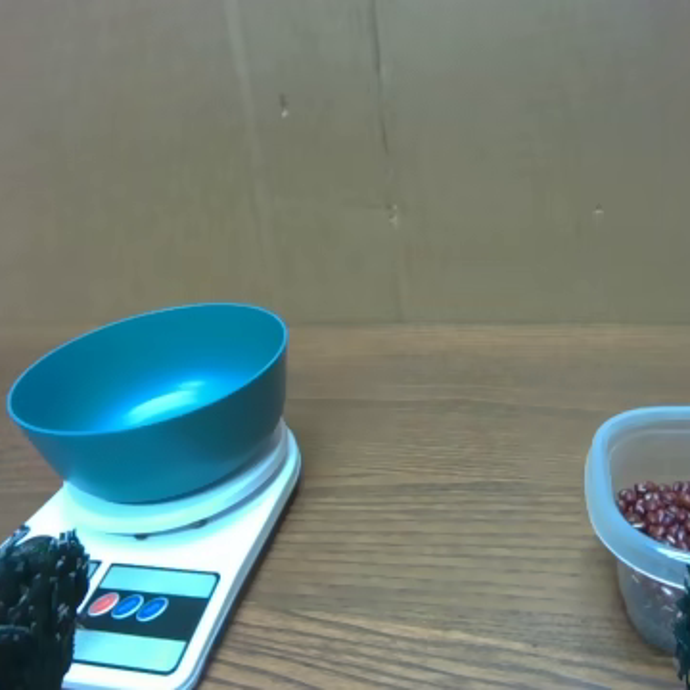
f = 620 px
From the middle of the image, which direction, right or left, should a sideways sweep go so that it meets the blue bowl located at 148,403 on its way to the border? Left.
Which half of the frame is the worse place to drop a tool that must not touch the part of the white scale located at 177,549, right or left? Left.
